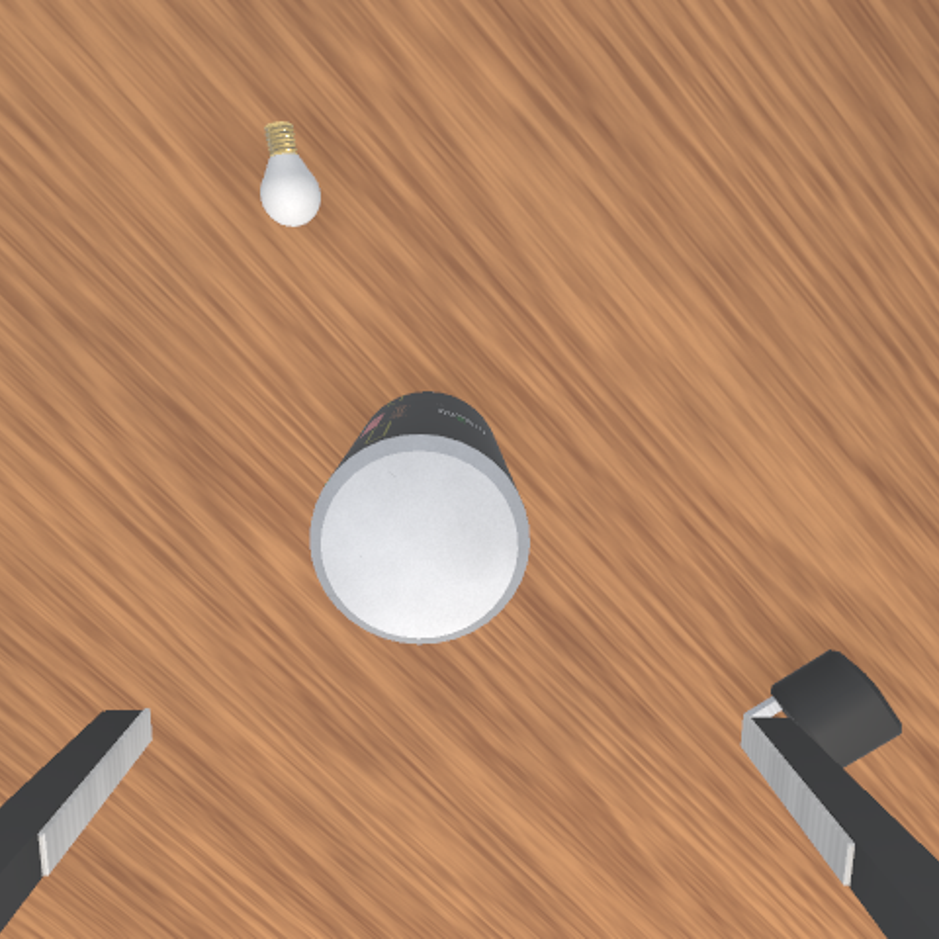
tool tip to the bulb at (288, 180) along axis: 17.4 cm
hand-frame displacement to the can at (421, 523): 0.7 cm left, then 1.6 cm up, then 8.2 cm forward
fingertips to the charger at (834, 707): 26.6 cm
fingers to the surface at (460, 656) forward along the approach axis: 21.0 cm
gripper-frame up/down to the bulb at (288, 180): 13.2 cm up
